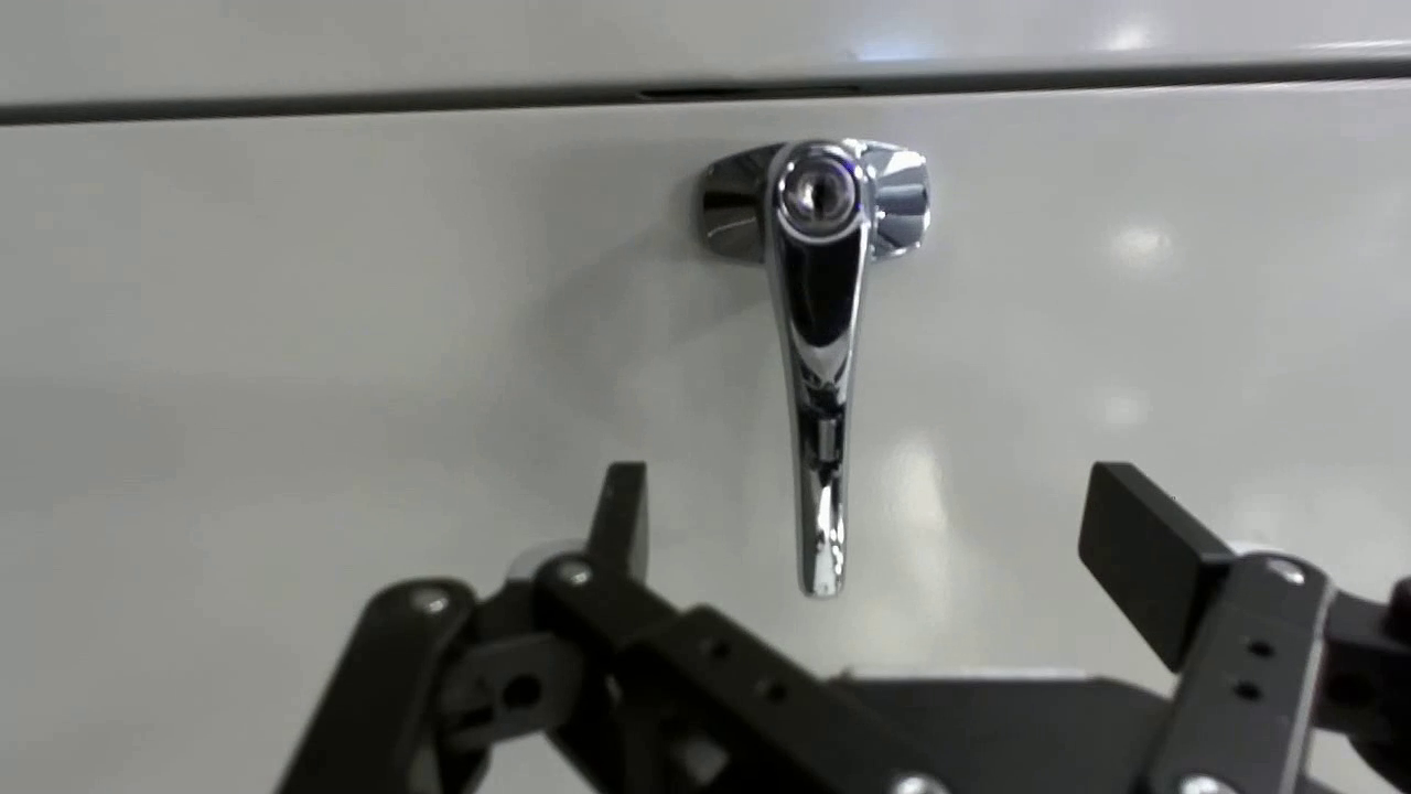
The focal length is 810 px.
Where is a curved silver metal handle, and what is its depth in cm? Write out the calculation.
Location: (816, 205)
Endpoints: (815, 141), (815, 596)
Size in pixels = 596 − 141 = 455 px
Physical size ≈ 10.6 cm
Depth = focal length × physical size ÷ size in pixels = 810 × 10.6 ÷ 455 = 18.9 cm
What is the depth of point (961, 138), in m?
0.207
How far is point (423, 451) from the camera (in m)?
0.231
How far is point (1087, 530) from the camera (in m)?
0.159
